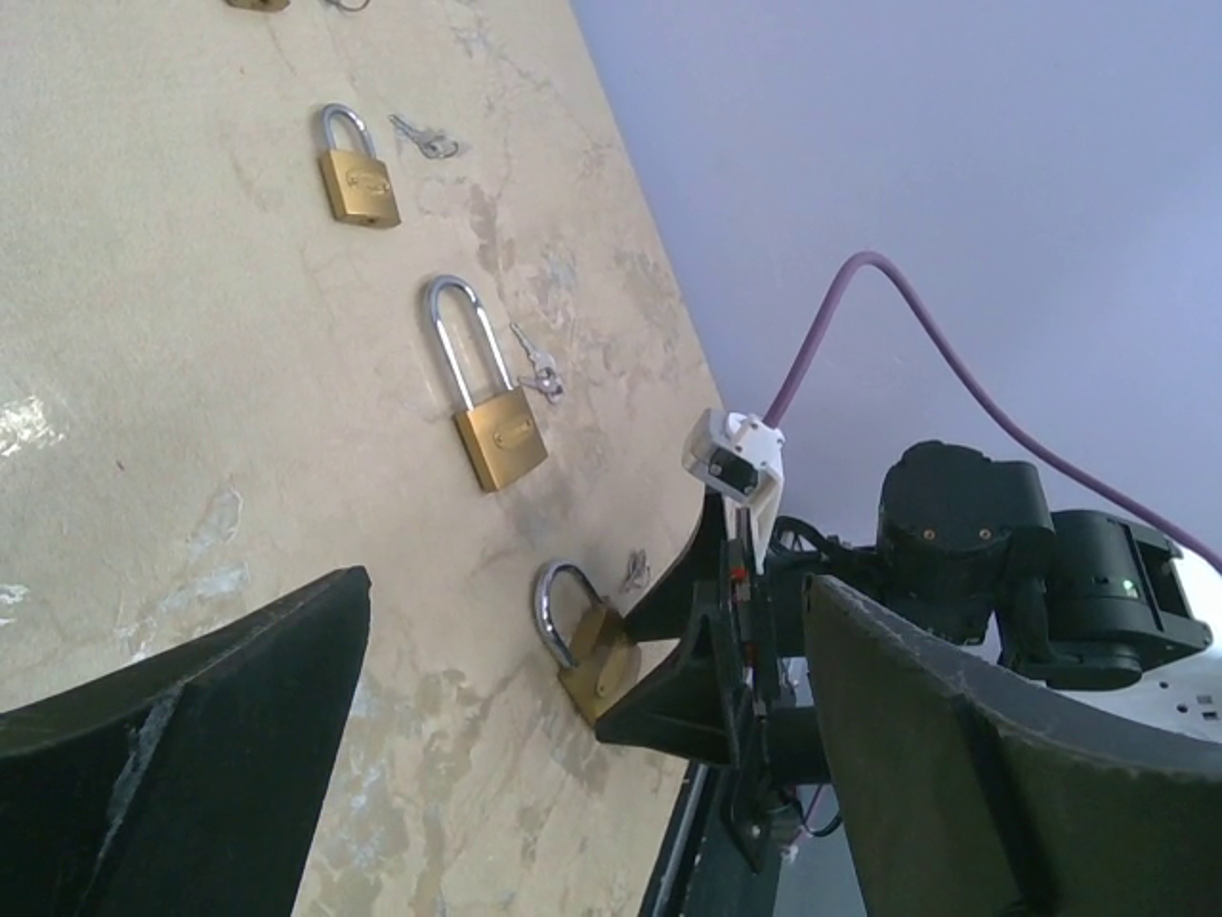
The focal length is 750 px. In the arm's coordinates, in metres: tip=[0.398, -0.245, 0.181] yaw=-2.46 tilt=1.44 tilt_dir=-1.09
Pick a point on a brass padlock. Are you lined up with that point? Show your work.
Brass padlock: at (600, 660)
Going straight down, the gripper lands at: (133, 682)
Error right in the image: about 0.252 m
Error up in the image: about 0.057 m
Image right, in the arm's axes = (cos(yaw), sin(yaw)) = (cos(-2.46), sin(-2.46)) = (-0.777, -0.630)
Image up, in the arm's axes = (-sin(yaw), cos(yaw)) = (0.630, -0.777)
Move = error right * image right + error up * image up = 0.252 * (-0.777, -0.630) + 0.057 * (0.630, -0.777) = (-0.160, -0.203) m
Goal = tip + move = (0.398, -0.245) + (-0.160, -0.203) = (0.238, -0.448) m
Distance to move = sqrt((-0.160)^2 + (-0.203)^2) = 0.258 m
Lined up (within 0.02 m)? 0.258 >= 0.02, so no
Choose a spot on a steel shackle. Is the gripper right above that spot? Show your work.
Steel shackle: at (447, 281)
Going straight down, the gripper lands at: (133, 682)
Error right in the image: about 0.092 m
Error up in the image: about 0.225 m
Image right, in the arm's axes = (cos(yaw), sin(yaw)) = (cos(-2.46), sin(-2.46)) = (-0.777, -0.630)
Image up, in the arm's axes = (-sin(yaw), cos(yaw)) = (0.630, -0.777)
Move = error right * image right + error up * image up = 0.092 * (-0.777, -0.630) + 0.225 * (0.630, -0.777) = (0.070, -0.233) m
Goal = tip + move = (0.398, -0.245) + (0.070, -0.233) = (0.468, -0.478) m
Distance to move = sqrt(0.070^2 + (-0.233)^2) = 0.243 m
Lined up (within 0.02 m)? 0.243 >= 0.02, so no
